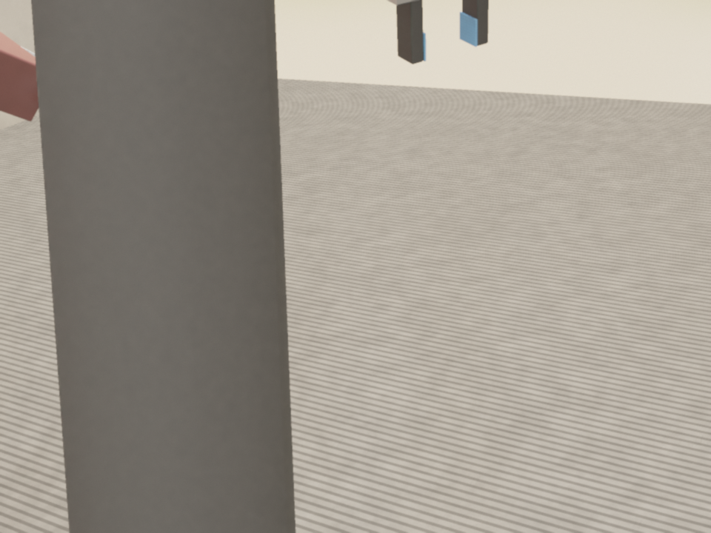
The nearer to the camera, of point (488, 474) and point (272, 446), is point (272, 446).
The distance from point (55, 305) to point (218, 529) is 0.067 m.
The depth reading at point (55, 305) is 0.276 m.
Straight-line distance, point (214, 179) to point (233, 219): 0.011 m.
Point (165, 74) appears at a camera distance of 0.253 m.
